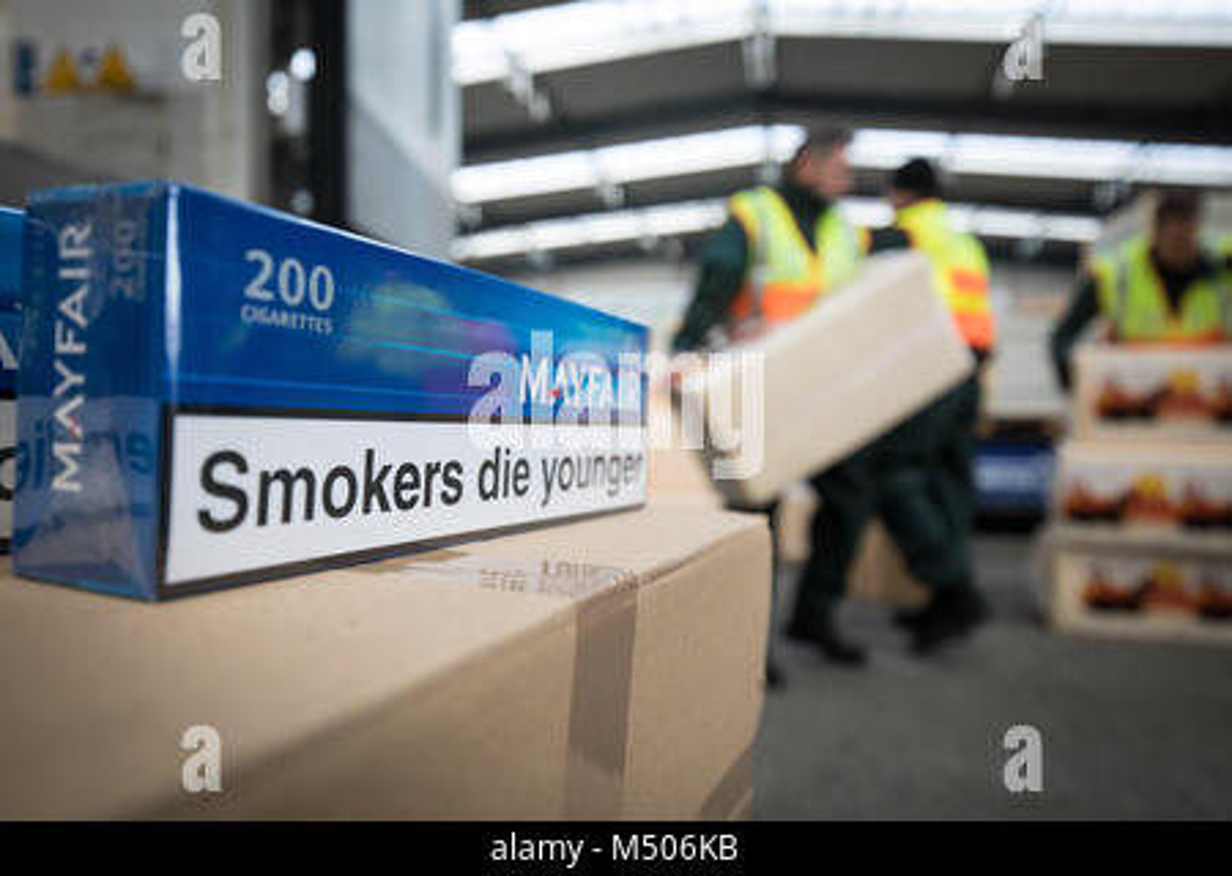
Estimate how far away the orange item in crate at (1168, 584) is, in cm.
223.8
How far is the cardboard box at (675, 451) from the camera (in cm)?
128.9
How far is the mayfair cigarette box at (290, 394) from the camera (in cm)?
36.3
